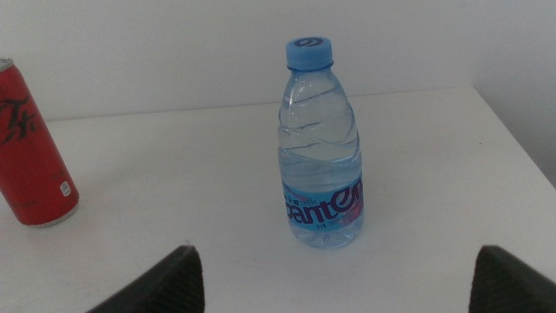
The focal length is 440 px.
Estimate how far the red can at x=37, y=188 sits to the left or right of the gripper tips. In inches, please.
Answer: 10.3 in left
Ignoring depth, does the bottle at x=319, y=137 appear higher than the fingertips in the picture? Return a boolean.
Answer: True
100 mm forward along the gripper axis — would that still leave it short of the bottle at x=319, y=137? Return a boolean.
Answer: True
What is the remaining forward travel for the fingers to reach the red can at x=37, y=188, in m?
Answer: 0.273 m
